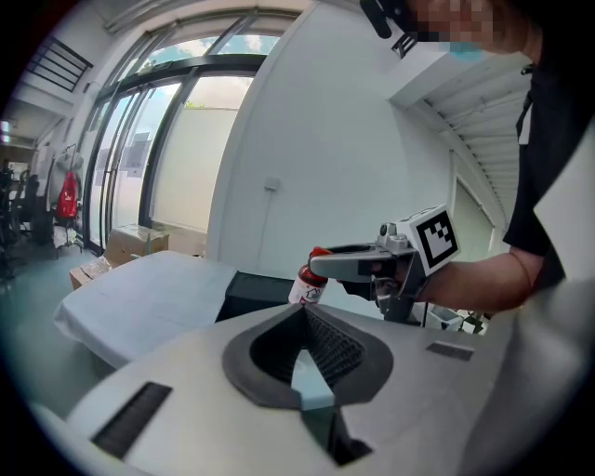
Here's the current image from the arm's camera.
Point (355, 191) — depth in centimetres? 99.9 cm
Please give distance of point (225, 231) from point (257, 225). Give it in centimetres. 23.4 cm
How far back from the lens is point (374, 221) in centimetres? 106.3 cm
